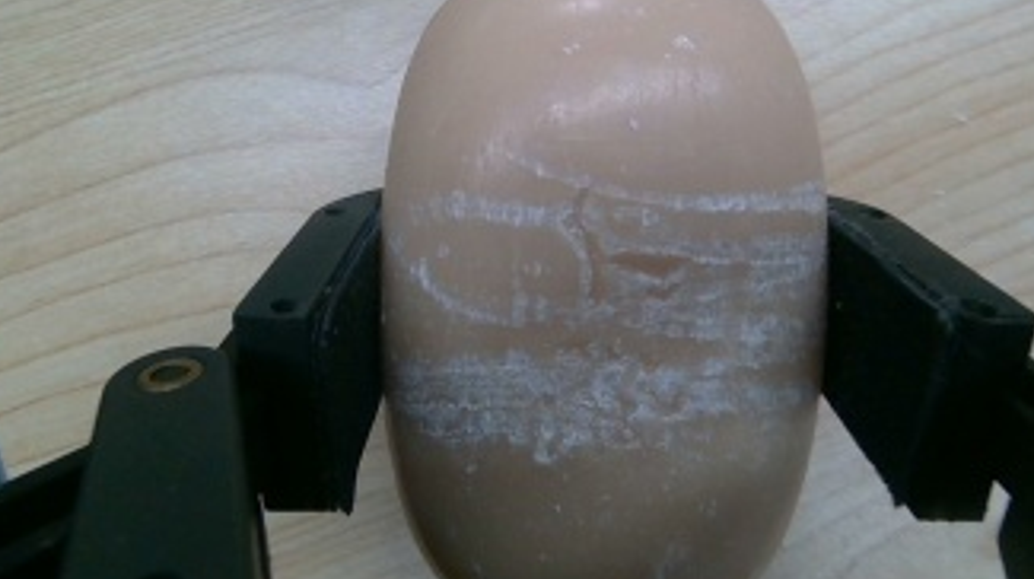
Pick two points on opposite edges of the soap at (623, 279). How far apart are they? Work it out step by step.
True size ≈ 5.3 cm
Edge pixels: (383, 279), (822, 279)
Size in the image = 822 - 383 = 439 px
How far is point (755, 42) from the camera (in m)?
0.08
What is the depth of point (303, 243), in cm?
8.4
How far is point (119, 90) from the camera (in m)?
0.13
